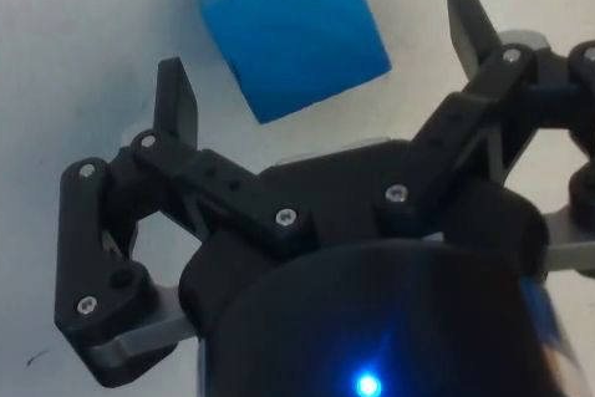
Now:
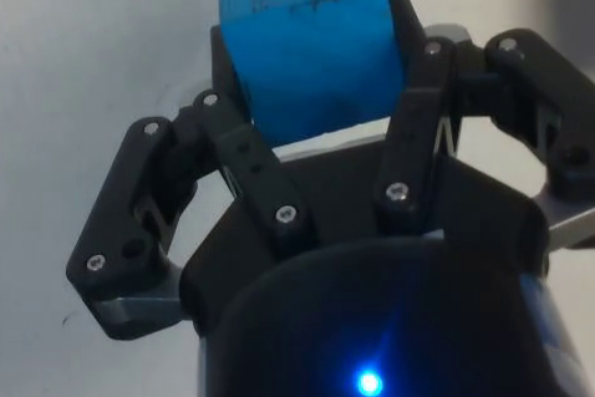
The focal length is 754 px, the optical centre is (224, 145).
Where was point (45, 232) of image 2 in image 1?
[2, 262]
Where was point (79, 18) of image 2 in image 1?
[34, 0]
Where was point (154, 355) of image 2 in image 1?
[141, 395]
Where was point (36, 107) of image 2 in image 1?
out of view
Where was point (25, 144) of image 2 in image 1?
out of view
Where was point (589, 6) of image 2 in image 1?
out of view
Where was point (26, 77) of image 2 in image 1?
out of view
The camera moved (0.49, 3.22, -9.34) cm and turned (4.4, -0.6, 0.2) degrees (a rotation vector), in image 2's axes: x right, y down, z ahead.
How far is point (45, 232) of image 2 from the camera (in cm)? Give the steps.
In image 1: (2, 262)
Lens distortion: small
With the camera's turn undone = (2, 262) rotated by (-4.4, 0.6, -0.2) degrees = (8, 322)
Parallax in y = 322 − 232 = 90 px
Pixels from centre = 322 − 145 = 177 px
Depth = (focal length × move down − pixels from centre × move ahead) / parallax = (754 × 3.22 − 177 × (-9.34)) / 90 = (2427.88 − (-1653.18)) / 90 = 4081.06 / 90 = 45.3 cm
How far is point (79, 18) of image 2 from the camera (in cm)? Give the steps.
In image 1: (34, 0)
Lens distortion: small
With the camera's turn undone = (34, 0) rotated by (-4.4, 0.6, -0.2) degrees = (44, 60)
Parallax in y = 60 − 18 = 42 px
Pixels from centre = 60 − 145 = -85 px
Depth = (focal length × move down − pixels from centre × move ahead) / parallax = (754 × 3.22 − (-85) × (-9.34)) / 42 = (2427.88 − 793.9) / 42 = 1633.98 / 42 = 38.9 cm
